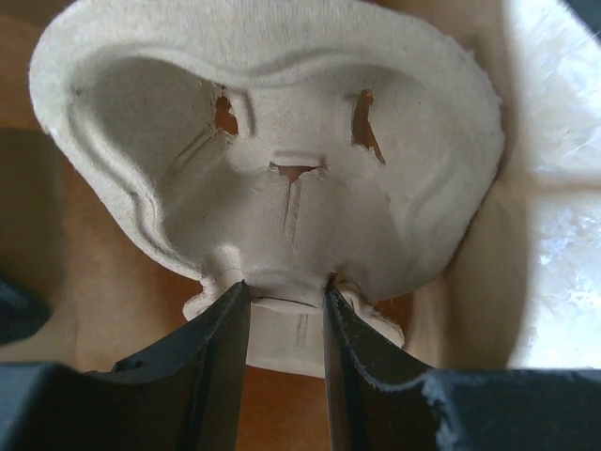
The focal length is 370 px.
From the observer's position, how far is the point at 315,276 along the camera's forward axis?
0.419 feet

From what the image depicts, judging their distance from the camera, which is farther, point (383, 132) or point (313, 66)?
point (383, 132)

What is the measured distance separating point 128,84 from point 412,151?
0.257 ft

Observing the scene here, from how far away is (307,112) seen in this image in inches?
4.64

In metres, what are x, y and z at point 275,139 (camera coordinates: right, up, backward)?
(-0.011, 0.031, -0.128)

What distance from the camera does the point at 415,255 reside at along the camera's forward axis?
12.0 cm

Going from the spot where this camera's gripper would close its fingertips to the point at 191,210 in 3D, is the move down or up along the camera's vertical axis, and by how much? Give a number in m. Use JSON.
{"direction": "up", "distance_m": 0.030}

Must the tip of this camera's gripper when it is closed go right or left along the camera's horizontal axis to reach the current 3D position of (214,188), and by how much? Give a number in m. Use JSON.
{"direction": "left", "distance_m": 0.025}

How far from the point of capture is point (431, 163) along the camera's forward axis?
0.099m

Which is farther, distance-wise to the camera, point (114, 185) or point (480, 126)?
point (114, 185)

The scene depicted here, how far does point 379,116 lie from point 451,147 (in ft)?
0.082

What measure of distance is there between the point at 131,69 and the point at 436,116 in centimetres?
7.7

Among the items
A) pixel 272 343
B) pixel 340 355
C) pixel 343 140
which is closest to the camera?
pixel 340 355

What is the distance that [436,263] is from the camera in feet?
0.395

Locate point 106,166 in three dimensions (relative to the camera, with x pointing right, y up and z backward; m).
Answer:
(-0.055, 0.017, -0.101)

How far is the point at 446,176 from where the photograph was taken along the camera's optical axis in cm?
9.8

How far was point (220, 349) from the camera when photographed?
0.079 meters

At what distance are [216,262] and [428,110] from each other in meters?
0.089

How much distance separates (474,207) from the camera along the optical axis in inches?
4.03

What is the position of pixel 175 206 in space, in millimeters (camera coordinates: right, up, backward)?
(-43, 7, -119)

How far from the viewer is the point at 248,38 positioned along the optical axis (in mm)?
73

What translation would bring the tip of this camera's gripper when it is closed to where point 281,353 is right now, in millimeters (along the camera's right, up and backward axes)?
(-2, -28, -4)

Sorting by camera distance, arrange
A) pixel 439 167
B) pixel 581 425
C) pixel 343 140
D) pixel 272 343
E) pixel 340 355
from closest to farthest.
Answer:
pixel 581 425, pixel 340 355, pixel 439 167, pixel 343 140, pixel 272 343

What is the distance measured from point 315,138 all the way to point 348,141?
1.2 centimetres

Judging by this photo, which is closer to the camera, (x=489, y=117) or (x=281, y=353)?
(x=489, y=117)

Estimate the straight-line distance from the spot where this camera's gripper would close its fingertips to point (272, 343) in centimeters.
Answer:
2.4
